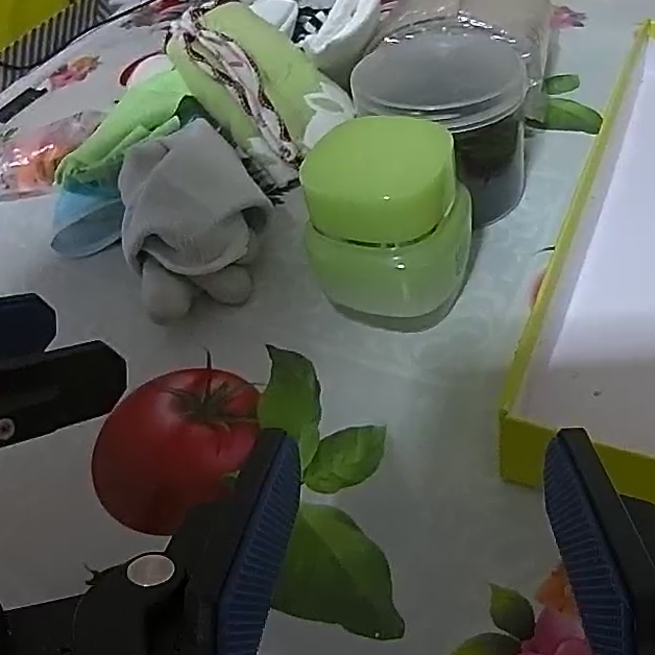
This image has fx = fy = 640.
Q1. Estimate the rounded lid near column 377, row 179's real width, not how big it looks in the image. Spell it out.
A1. Five centimetres.

Q2. distance from camera to the green cloth near column 145, row 113? Spell it out.
A2. Twenty-seven centimetres.

Q3. Give the 3D distance separating the rounded lid near column 377, row 179 and the green cloth near column 145, row 113. Spell it out.
A3. Fifteen centimetres.

Q4. Find the depth of the rounded lid near column 377, row 179. Spell it out.
A4. Nineteen centimetres.

